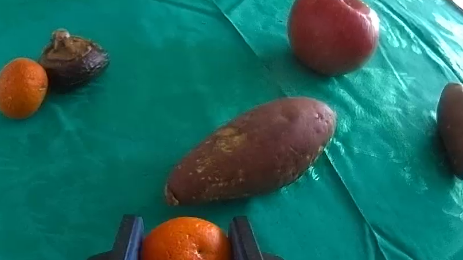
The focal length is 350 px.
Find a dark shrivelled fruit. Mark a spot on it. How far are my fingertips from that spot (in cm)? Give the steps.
Where the fingertips would meet: pixel (182, 226), depth ≈ 13.1 cm
Dark shrivelled fruit: pixel (72, 55), depth ≈ 18.3 cm
Ahead = object depth − fingertip depth = 18.3 − 13.1 = 5.2 cm
Right of the fingertips ≈ -6.0 cm
Down from the fingertips ≈ -7.8 cm
Total distance = √(ahead² + right² + down²) = √(5.2² + (-6.0)² + (-7.8)²) = 11.1 cm
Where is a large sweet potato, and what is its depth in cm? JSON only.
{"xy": [253, 150], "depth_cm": 14.7}
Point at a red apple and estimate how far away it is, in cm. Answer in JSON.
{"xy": [331, 28], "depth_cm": 20.8}
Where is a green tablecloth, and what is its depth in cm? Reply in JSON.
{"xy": [15, 186], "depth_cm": 15.3}
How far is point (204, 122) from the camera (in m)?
0.20
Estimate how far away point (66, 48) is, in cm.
18.4
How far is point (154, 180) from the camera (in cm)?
16.7
